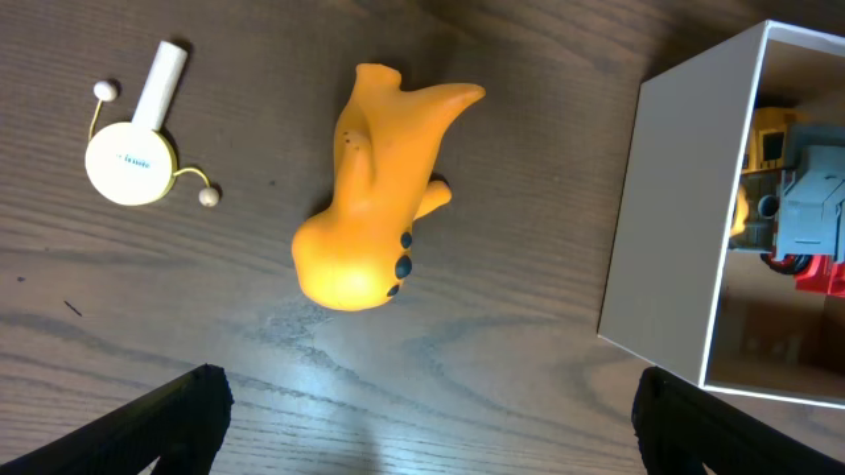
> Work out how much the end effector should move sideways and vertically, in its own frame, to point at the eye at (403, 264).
left: 1 cm, down: 4 cm
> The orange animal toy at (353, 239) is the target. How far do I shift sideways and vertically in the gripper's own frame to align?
left: 4 cm, down: 3 cm
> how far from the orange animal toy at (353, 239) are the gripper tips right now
14 cm
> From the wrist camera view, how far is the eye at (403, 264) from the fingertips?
14 cm
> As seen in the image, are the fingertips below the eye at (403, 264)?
yes
